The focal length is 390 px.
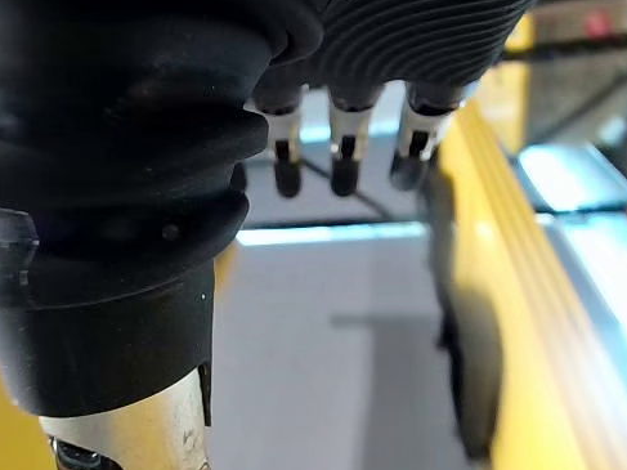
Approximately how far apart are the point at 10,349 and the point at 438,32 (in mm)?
100

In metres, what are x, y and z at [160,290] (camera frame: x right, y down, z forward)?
(-0.026, 0.009, 0.065)

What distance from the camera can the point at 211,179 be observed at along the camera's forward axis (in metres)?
0.066

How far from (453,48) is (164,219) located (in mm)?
73

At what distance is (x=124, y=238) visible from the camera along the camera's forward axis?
5.9 cm

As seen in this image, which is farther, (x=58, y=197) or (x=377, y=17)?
(x=377, y=17)

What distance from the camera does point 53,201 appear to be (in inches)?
2.00

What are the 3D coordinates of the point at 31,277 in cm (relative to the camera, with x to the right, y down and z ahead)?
(-4.0, 0.6, 5.3)

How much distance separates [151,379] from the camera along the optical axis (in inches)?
2.87

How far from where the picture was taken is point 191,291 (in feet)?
0.234

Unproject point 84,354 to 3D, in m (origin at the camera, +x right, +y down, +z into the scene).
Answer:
(-0.039, 0.021, 0.065)

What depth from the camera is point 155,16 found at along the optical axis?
0.046 meters

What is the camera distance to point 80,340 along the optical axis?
0.208ft

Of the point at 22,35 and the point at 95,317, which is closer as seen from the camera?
the point at 22,35

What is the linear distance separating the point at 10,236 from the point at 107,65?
2.9cm

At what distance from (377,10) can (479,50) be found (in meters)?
0.030

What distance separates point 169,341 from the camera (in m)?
0.071

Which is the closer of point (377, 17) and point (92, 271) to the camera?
point (92, 271)

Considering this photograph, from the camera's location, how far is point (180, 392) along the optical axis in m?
0.079
